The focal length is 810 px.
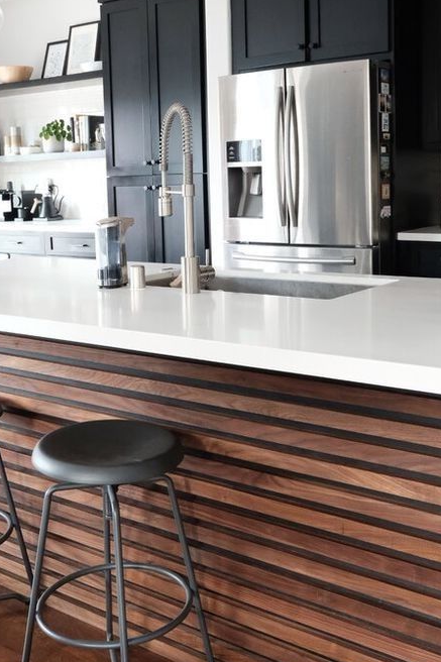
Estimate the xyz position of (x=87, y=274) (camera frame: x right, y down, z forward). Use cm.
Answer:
(-47, -20, 284)

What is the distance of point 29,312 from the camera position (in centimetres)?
213

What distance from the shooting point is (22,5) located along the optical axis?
6557mm

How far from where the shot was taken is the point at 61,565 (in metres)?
2.52

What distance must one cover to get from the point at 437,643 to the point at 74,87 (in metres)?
5.42

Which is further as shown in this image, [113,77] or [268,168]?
[113,77]

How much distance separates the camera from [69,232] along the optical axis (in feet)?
18.8

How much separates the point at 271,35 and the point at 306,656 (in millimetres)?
3513

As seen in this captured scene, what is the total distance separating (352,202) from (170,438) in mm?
2539

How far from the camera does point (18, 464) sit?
2570 millimetres

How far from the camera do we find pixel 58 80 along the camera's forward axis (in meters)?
5.99

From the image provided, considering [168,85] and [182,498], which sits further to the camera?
[168,85]

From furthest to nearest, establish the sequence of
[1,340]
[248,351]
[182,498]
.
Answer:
1. [1,340]
2. [182,498]
3. [248,351]

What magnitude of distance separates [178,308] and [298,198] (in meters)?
2.40

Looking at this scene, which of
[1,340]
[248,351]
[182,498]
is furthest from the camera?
[1,340]

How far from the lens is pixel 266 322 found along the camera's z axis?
1.91 meters

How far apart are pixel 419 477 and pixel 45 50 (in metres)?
5.70

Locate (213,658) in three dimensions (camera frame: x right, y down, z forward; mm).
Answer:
(-19, 840, 2169)

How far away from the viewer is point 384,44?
4.12 meters

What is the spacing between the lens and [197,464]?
6.88 ft

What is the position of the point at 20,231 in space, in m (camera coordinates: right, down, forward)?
(-1.53, -0.76, 6.11)

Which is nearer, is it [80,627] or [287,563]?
[287,563]

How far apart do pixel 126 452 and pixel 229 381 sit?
30 centimetres
